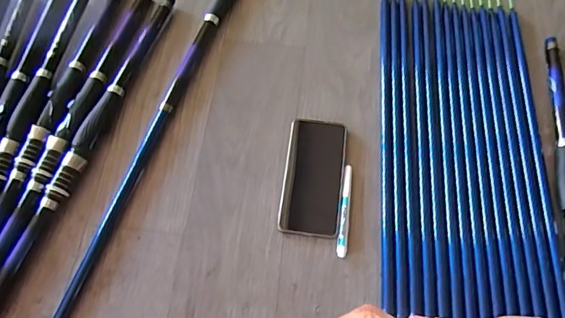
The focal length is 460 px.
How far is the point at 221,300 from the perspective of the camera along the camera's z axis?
1.768 ft

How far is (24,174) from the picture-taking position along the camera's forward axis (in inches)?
23.07

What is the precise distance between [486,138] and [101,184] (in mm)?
517

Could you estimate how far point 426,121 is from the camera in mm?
638

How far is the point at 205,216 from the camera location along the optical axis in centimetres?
58.5

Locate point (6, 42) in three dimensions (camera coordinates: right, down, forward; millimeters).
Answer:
(-404, -170, 673)

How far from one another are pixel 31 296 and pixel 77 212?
0.11 metres

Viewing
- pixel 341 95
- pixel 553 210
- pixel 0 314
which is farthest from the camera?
pixel 341 95

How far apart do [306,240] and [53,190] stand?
0.32 m

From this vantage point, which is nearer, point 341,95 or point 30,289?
point 30,289

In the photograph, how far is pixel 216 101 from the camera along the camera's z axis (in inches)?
26.00

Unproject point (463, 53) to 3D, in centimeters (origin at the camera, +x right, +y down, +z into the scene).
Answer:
(27.4, -16.0, 69.6)

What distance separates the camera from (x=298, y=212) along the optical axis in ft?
1.92

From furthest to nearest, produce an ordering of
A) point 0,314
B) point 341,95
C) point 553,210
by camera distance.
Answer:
1. point 341,95
2. point 553,210
3. point 0,314

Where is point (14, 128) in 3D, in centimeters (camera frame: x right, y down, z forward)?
(-35.4, -4.0, 60.7)

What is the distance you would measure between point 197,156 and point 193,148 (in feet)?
0.04

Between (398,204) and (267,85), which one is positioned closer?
(398,204)

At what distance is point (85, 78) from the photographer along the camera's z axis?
2.147 ft

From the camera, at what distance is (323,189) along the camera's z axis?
0.59 metres

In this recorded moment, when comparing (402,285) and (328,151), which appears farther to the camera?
(328,151)

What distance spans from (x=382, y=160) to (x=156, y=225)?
0.30m

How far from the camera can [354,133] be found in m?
0.64

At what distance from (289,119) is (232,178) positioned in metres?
0.12
